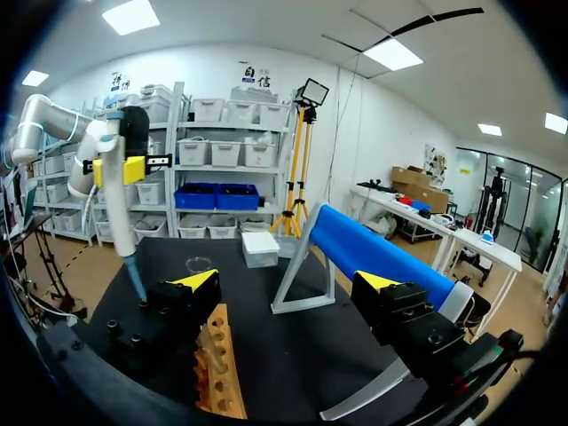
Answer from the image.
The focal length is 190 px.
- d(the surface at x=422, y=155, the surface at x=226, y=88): 3.91 metres
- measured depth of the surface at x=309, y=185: 2.57 metres
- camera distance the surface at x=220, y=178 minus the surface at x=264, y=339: 1.90 metres
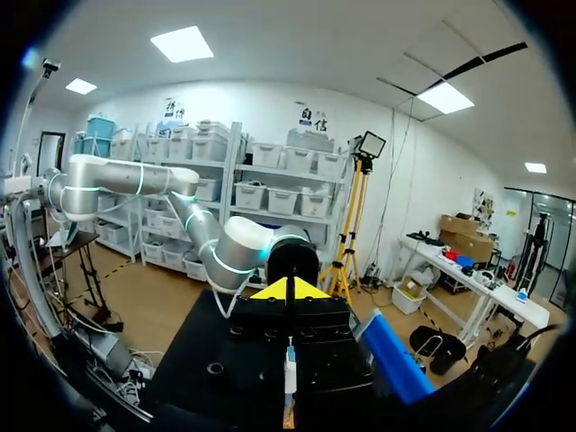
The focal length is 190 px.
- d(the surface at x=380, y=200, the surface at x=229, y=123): 2.27 metres
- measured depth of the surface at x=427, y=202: 2.51 metres
